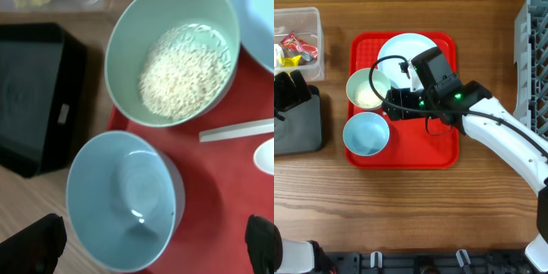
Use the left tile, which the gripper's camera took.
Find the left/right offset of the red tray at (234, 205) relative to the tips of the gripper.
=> 6.6 centimeters to the right.
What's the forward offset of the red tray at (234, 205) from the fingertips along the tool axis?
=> About 9.4 centimeters.
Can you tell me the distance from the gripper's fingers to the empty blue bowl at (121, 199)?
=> About 17.6 centimeters.
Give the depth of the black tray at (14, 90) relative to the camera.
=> About 38.2 centimeters.
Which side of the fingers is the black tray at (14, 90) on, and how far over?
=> 22.2 centimeters to the left.
